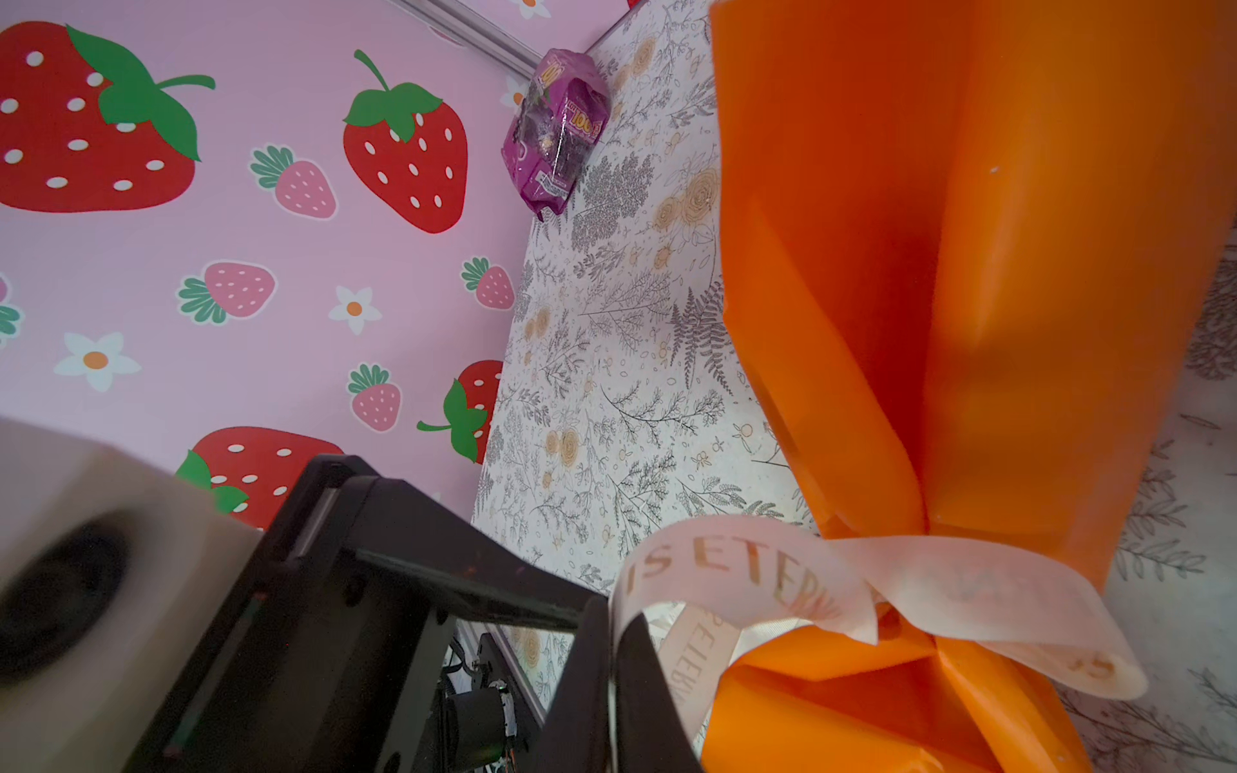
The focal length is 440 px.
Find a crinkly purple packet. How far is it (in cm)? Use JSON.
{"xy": [564, 108], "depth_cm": 49.7}
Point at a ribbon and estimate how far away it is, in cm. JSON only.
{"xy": [762, 578], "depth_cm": 9.7}
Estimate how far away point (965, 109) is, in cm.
10.8
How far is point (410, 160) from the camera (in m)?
0.630
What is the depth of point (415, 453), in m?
0.682
